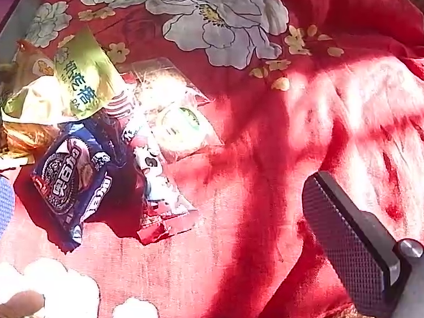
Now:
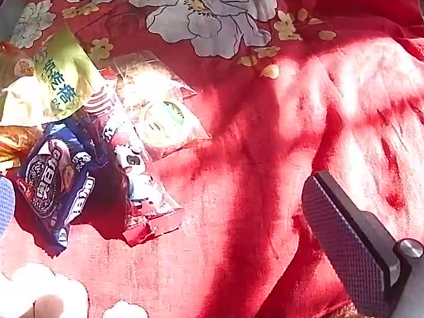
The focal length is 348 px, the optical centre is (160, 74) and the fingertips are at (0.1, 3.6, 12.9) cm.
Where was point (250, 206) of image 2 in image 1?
[259, 210]
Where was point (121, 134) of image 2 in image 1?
[140, 136]
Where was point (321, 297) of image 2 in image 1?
[323, 299]
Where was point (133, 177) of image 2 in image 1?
[151, 178]
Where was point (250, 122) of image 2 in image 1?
[261, 131]
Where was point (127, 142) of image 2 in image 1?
[146, 145]
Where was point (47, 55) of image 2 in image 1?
[68, 56]
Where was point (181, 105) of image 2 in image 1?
[197, 111]
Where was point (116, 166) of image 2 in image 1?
[135, 167]
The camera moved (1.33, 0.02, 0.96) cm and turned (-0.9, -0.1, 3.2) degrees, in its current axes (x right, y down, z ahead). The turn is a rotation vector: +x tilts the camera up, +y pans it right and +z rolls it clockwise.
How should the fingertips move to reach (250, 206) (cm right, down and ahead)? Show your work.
Same point in image 1: (259, 210)
Lens distortion: too large to triangulate
Depth by eye: about 19.5 cm
Right of the camera: about 5.5 cm
Down from the camera: about 8.0 cm
From the fingertips = (right, down, depth) - fingertips = (5.5, 8.0, 19.5) - (0.1, 3.6, 12.9) = (5.4, 4.4, 6.6) cm
Between the fingers? no
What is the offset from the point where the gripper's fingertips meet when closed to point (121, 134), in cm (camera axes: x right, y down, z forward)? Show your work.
Same point in image 1: (140, 136)
Lens distortion: small
Corrected for the turn = (140, 136) rotated by (0.9, 0.1, -3.2) degrees = (144, 131)
Shift in x = 144 - 121 = 23 px
Pixels from centre = 144 - 160 = -16 px
Depth = (focal length * move right - pixels from centre * move ahead) / shift = (348 * 1.33 - (-16) * 0.96) / 23 = (462.84 - (-15.36)) / 23 = 478.2 / 23 = 20.8 cm
Right of the camera = (x - centre x) * depth / focal length = (121 - 160) * 20.8 / 348 = -2.3 cm
Down from the camera = (y - centre y) * depth / focal length = (134 - 74) * 20.8 / 348 = 3.6 cm
From the fingertips = (right, down, depth) - fingertips = (-2.3, 3.6, 20.8) - (0.1, 3.6, 12.9) = (-2.4, 0.0, 7.9) cm
Between the fingers? no
